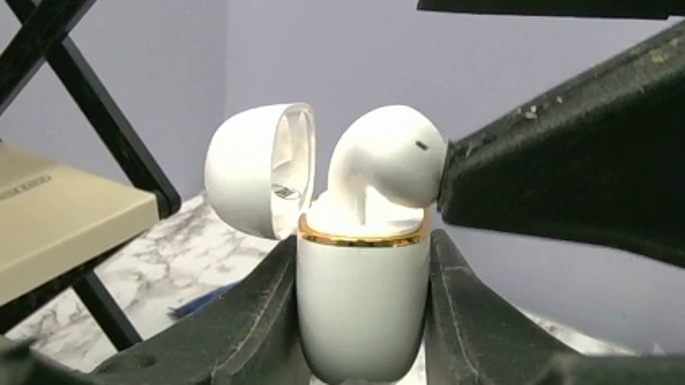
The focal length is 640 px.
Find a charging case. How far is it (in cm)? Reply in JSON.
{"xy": [362, 286], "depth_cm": 9.8}
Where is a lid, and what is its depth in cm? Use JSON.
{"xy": [260, 156], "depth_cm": 9.8}
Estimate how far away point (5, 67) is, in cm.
48.9
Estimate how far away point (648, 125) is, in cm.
8.6
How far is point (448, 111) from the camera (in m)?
0.789
